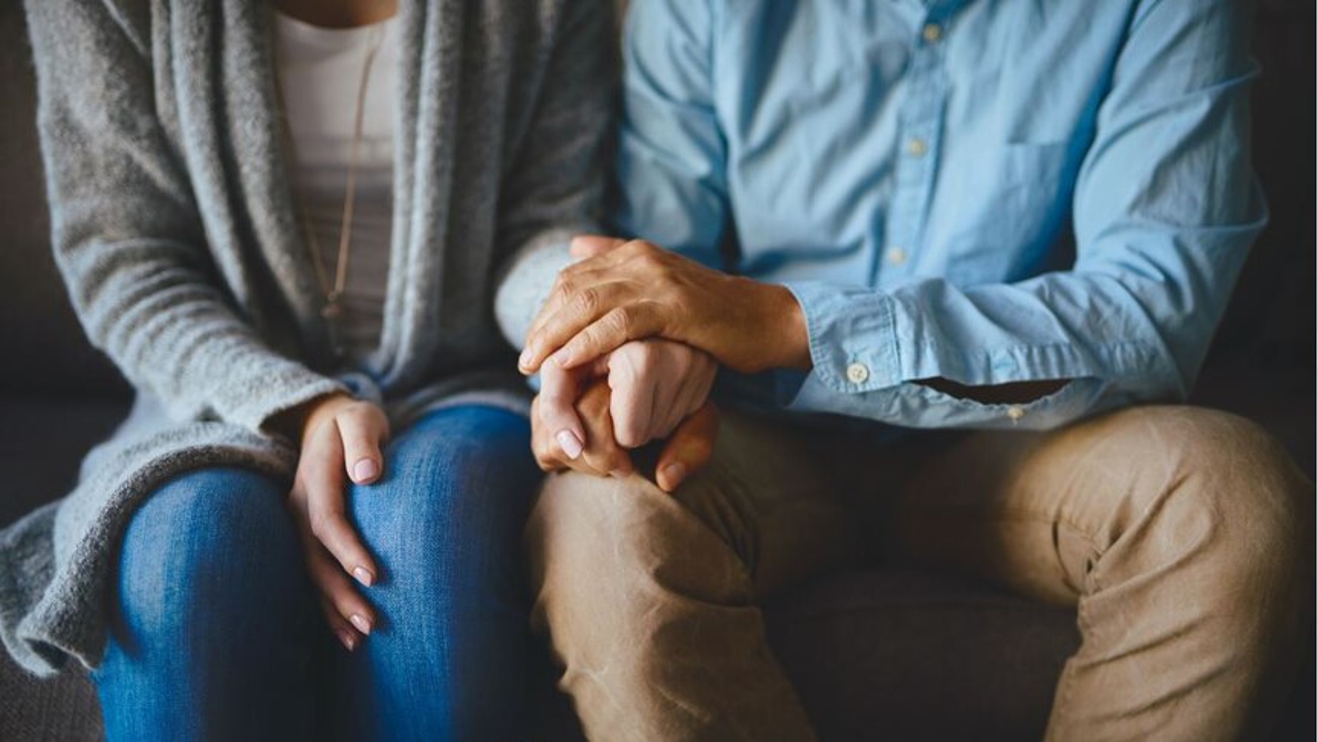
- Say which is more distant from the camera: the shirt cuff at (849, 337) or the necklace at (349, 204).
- the necklace
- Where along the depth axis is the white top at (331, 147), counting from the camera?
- ~42.0 in
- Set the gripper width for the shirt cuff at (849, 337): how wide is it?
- ~2.9 in
